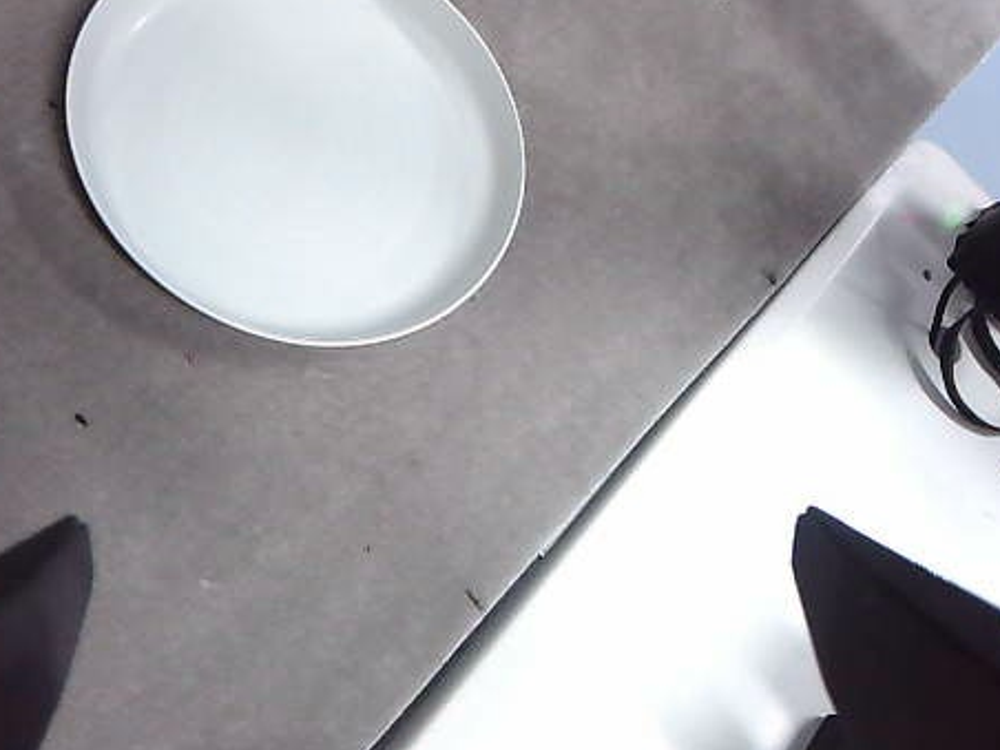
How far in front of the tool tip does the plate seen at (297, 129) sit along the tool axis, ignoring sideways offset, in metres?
Estimated 0.309 metres.
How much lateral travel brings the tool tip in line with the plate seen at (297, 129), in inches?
About 2.5 inches left, I think.
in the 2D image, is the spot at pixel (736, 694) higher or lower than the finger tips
In the 2D image, the spot at pixel (736, 694) appears lower than the finger tips.
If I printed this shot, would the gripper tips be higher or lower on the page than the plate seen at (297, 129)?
The gripper tips are lower in the shot.
